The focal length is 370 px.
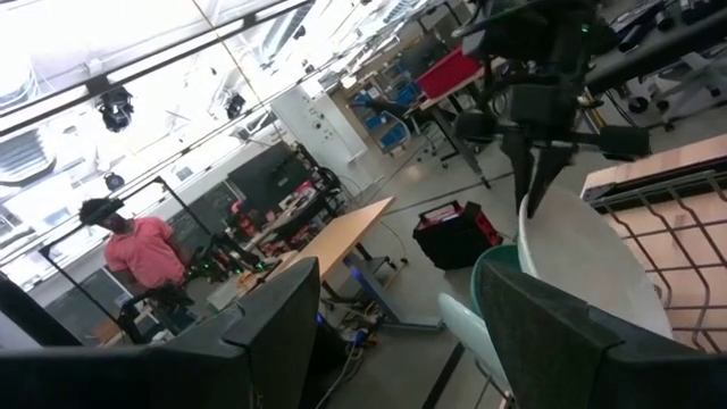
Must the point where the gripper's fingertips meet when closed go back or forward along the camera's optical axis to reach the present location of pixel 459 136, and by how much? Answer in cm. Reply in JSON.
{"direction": "forward", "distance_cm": 31.2}

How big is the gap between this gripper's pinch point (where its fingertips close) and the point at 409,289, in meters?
2.808

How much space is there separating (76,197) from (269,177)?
2.189 meters

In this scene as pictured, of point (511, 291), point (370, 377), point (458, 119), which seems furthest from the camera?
point (370, 377)

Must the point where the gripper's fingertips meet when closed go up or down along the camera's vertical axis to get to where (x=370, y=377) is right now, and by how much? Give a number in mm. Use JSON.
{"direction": "down", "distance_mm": 1015}

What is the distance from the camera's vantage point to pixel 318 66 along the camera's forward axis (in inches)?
196.04

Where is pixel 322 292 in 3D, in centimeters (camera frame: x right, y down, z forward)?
(-40.0, 75.7, 330.1)

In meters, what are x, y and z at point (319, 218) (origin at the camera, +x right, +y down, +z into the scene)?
(-0.393, 0.089, 3.095)

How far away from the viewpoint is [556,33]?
0.366 meters

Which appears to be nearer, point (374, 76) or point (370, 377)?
point (370, 377)

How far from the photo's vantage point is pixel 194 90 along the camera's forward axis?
4.263 metres

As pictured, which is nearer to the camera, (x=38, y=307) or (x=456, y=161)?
(x=38, y=307)

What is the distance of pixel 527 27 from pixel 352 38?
5.235 meters

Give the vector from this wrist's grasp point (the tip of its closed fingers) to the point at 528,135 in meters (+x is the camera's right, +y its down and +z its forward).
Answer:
(0.155, -0.093, 0.264)

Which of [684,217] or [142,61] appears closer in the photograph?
[684,217]

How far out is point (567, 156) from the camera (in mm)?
362

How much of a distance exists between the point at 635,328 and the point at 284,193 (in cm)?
304.6

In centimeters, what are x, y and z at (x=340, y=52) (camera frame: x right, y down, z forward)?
(-36.6, -215.2, 508.3)

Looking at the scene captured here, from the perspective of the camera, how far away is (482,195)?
11.130ft

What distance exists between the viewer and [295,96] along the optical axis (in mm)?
4841

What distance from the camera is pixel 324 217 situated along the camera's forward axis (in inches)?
123.52

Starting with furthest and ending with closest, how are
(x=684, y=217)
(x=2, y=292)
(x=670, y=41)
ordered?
(x=2, y=292) > (x=670, y=41) > (x=684, y=217)

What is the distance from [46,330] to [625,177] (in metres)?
2.026

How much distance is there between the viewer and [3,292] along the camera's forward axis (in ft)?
4.623

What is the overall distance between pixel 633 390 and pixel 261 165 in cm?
305.3

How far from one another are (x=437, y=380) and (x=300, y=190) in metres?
1.827

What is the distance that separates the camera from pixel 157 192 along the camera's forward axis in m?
3.311
